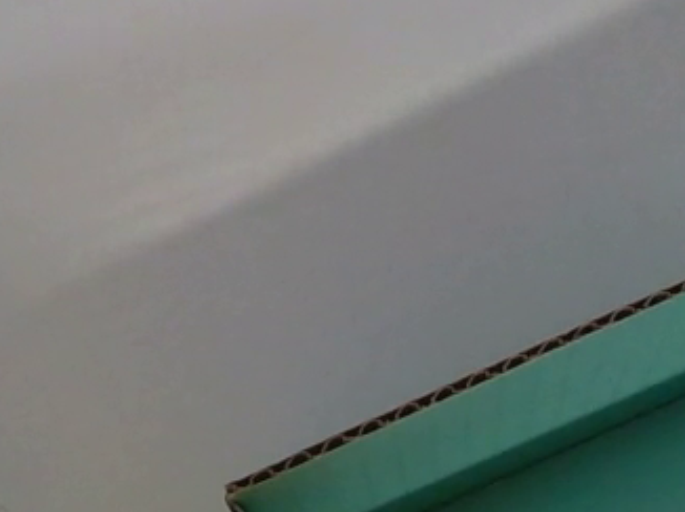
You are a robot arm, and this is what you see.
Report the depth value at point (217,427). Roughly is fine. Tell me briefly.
Point (217,427) has a depth from the camera of 13 cm.

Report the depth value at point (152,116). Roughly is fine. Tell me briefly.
Point (152,116) has a depth from the camera of 13 cm.

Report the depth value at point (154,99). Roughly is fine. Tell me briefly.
Point (154,99) has a depth from the camera of 13 cm.

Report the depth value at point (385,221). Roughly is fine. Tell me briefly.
Point (385,221) has a depth from the camera of 15 cm.

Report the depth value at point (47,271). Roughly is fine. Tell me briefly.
Point (47,271) has a depth from the camera of 13 cm.

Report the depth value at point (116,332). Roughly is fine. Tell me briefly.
Point (116,332) has a depth from the camera of 13 cm.

